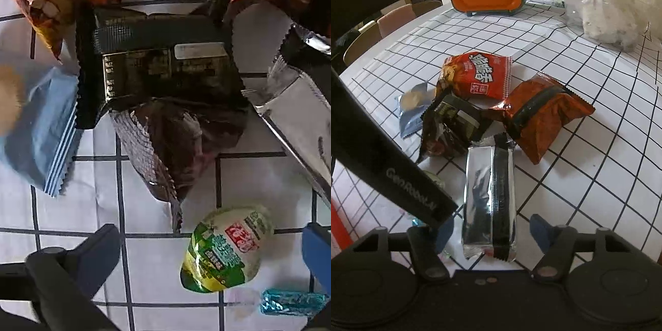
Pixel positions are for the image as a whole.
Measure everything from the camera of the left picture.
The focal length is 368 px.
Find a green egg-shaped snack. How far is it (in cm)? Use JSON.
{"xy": [227, 249], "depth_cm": 15.7}
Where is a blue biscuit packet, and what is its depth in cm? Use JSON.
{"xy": [10, 109], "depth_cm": 15.6}
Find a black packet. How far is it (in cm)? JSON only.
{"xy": [157, 60], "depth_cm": 14.3}
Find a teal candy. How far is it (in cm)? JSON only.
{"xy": [290, 303], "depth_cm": 16.8}
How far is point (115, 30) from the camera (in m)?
0.141
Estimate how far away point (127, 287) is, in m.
0.174
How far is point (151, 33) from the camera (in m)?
0.142
